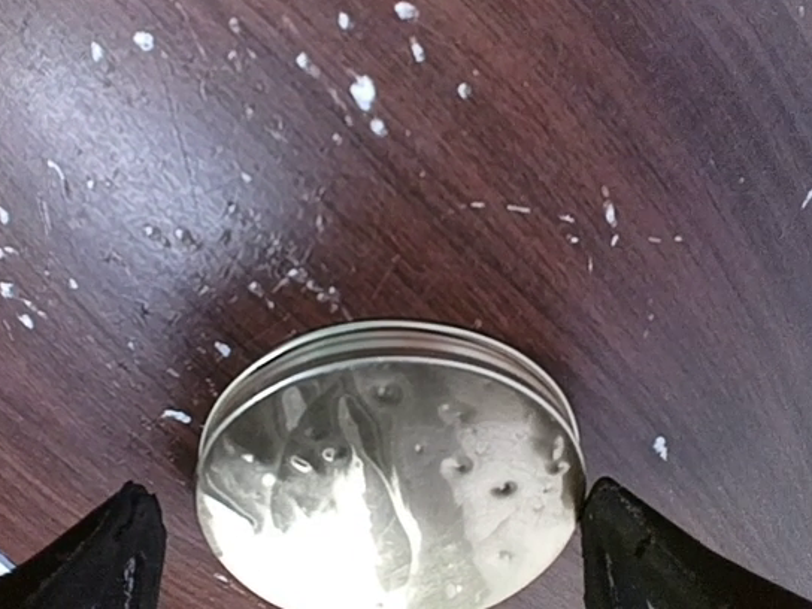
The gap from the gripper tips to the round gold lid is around 0.6 inches.
